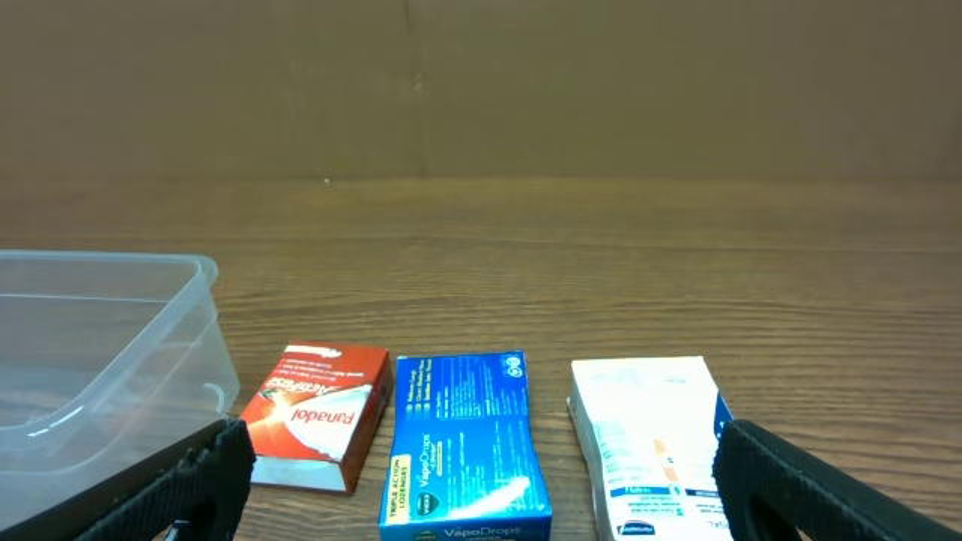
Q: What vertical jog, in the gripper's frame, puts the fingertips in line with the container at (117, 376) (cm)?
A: down: 6.9 centimetres
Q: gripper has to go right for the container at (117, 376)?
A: nope
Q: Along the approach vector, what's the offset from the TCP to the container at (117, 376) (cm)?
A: about 11.1 centimetres
